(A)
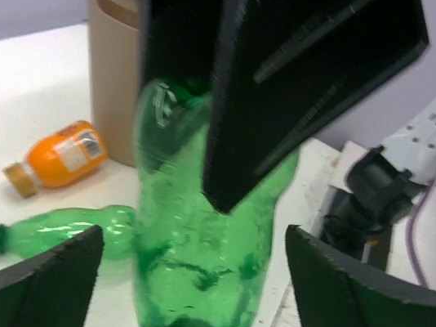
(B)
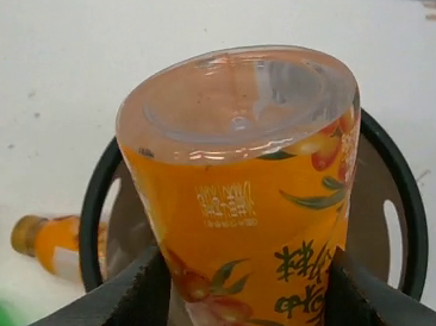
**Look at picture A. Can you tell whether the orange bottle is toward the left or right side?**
Left

